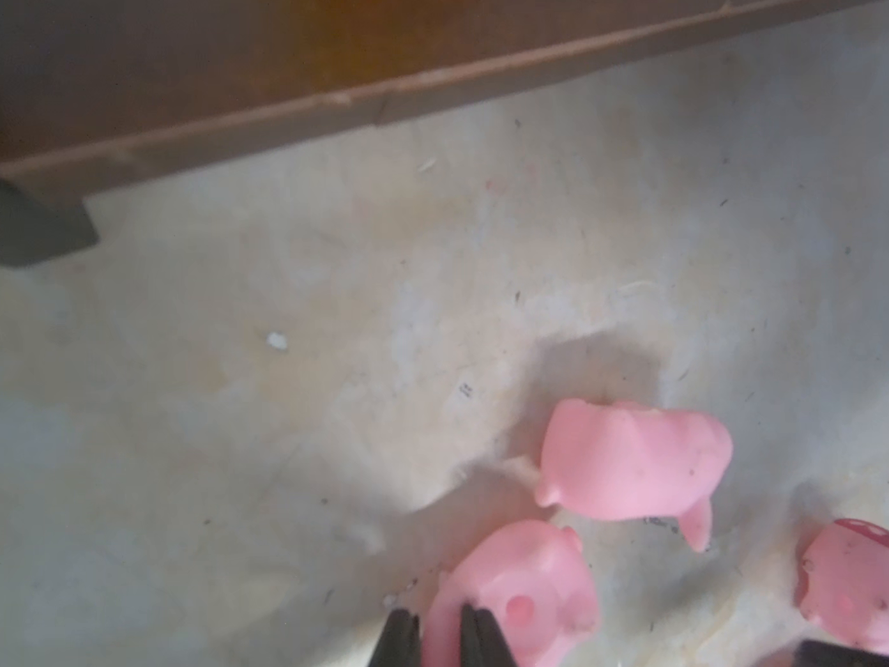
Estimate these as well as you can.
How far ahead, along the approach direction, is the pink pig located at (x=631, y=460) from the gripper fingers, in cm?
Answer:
Roughly 1.3 cm.
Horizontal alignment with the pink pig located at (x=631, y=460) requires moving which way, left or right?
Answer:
Right.
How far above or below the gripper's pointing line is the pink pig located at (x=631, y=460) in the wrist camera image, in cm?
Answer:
3.0 cm up.
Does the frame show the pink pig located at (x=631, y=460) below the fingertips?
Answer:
No.
